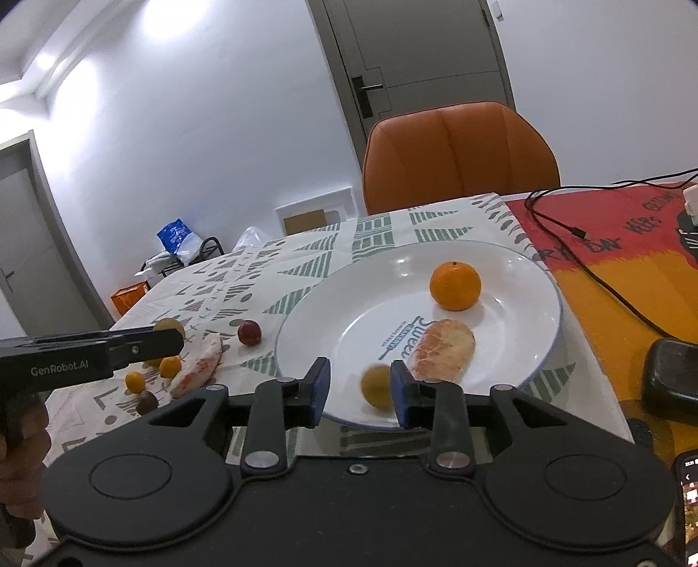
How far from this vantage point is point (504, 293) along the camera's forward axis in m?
0.23

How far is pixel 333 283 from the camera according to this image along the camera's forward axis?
29.9 centimetres

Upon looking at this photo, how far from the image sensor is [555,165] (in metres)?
0.62

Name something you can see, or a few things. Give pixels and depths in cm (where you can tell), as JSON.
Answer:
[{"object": "blurred yellow-brown fruit", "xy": [378, 387], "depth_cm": 16.0}, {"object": "bread roll", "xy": [443, 349], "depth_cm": 20.3}, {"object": "red fruit", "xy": [250, 333], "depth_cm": 30.3}, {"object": "dark fruit", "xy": [146, 401], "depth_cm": 24.1}, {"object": "black cable", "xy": [578, 232]}]

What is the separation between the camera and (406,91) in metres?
1.41

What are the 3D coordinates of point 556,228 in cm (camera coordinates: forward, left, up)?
(34.7, -24.5, 7.4)

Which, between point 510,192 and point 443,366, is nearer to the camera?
point 443,366

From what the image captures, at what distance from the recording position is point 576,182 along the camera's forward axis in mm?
1016

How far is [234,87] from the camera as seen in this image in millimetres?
1450

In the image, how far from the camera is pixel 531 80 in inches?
41.83

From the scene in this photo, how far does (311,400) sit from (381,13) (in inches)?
70.75

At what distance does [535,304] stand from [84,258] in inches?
120.21

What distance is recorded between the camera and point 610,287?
8.75 inches

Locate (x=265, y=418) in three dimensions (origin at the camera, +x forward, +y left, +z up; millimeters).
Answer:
(72, 23, -32)

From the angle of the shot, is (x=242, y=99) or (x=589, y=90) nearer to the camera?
(x=589, y=90)

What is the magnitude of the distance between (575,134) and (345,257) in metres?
1.07

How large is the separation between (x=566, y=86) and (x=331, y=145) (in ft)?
3.88

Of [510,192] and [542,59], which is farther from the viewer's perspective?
[542,59]
